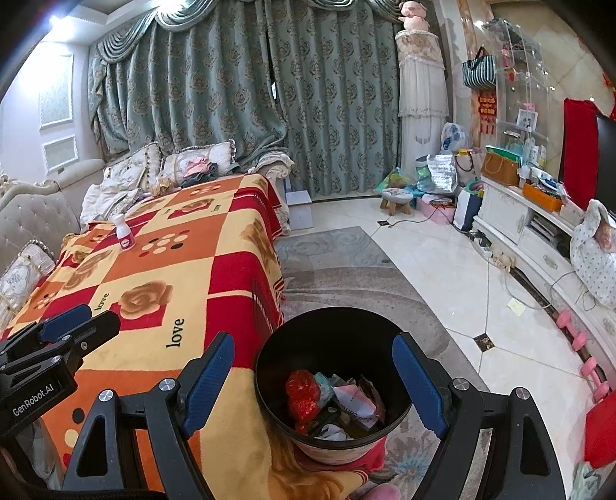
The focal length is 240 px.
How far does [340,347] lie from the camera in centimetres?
36.1

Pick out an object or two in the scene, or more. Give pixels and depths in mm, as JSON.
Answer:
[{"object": "bin", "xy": [266, 389], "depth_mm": 273}]

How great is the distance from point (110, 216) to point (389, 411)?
1907 mm

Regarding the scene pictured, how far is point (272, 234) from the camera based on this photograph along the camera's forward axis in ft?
2.93

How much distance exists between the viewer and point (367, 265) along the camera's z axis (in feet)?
4.00

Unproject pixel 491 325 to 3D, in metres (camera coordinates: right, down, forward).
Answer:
(0.800, 0.228, 0.810)

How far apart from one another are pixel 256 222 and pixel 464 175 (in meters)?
1.73

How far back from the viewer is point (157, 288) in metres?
0.39

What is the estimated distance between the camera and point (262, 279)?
46.6 cm

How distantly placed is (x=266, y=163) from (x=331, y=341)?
122.7 cm

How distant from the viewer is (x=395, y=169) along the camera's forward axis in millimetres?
1944

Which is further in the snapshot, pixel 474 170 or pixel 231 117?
pixel 231 117

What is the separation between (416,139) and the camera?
1.77 m

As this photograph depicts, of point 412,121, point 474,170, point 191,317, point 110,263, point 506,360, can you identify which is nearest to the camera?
point 191,317

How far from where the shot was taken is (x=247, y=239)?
51.6 centimetres

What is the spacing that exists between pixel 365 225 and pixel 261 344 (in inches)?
57.18

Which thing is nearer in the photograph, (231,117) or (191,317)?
(191,317)

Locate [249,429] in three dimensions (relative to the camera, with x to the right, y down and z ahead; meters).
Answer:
(-0.061, 0.156, 0.196)
